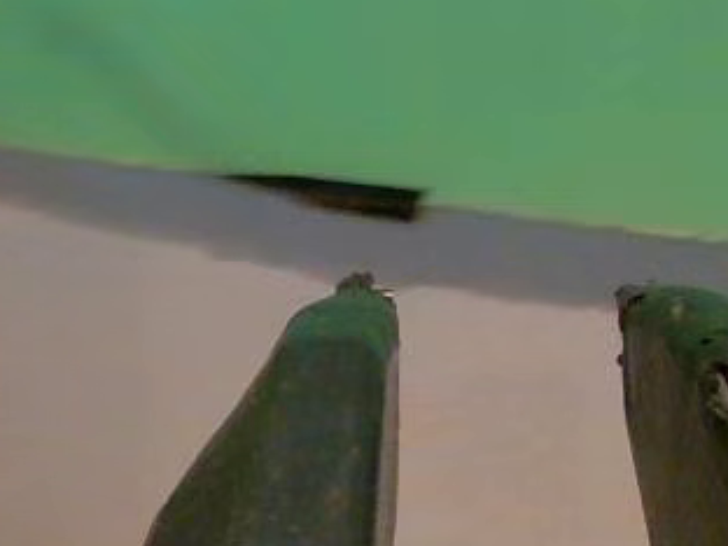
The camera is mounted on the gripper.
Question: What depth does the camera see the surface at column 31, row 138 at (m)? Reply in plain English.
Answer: Measured from the camera, the surface at column 31, row 138 is 0.393m away.

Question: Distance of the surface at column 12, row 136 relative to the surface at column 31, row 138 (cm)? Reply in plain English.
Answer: A string stretched from the surface at column 31, row 138 to the surface at column 12, row 136 would measure 0.9cm.

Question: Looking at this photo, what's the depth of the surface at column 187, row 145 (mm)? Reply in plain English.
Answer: Seen from the camera, the surface at column 187, row 145 lies at a depth of 369mm.

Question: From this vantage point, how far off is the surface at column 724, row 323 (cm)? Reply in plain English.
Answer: The z-distance from the camera to the surface at column 724, row 323 is 7.8cm.

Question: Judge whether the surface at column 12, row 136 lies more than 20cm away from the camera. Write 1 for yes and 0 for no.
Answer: 1

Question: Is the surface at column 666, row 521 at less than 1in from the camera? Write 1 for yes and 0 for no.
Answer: 0

